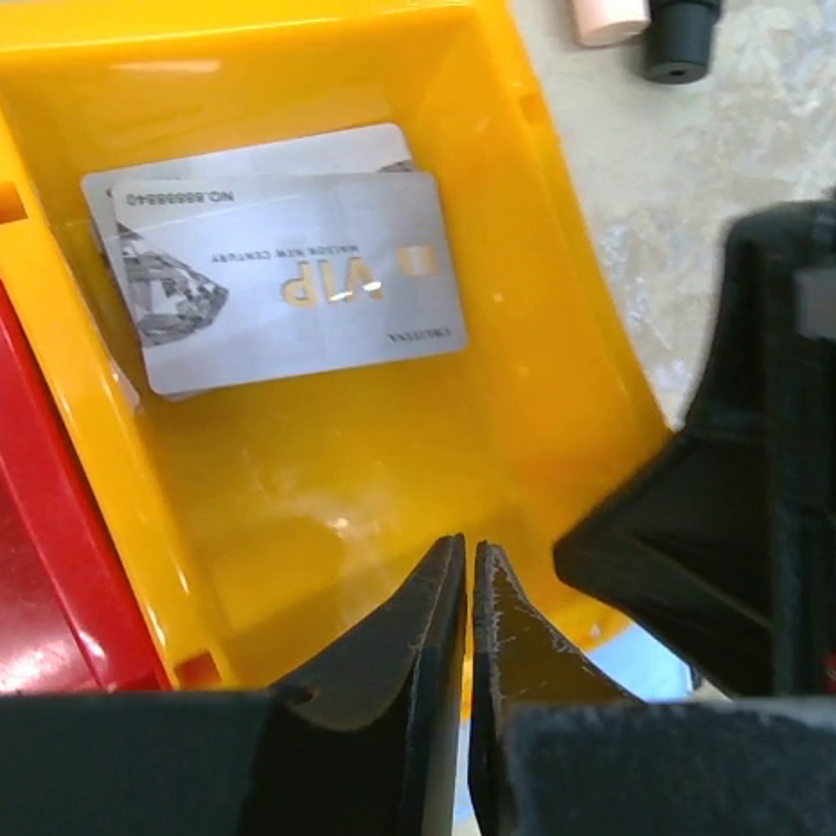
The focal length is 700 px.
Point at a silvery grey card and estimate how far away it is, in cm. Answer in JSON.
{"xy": [263, 277], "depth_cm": 17.9}
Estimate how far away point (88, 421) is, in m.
0.12
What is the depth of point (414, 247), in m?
0.20
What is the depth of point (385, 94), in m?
0.18
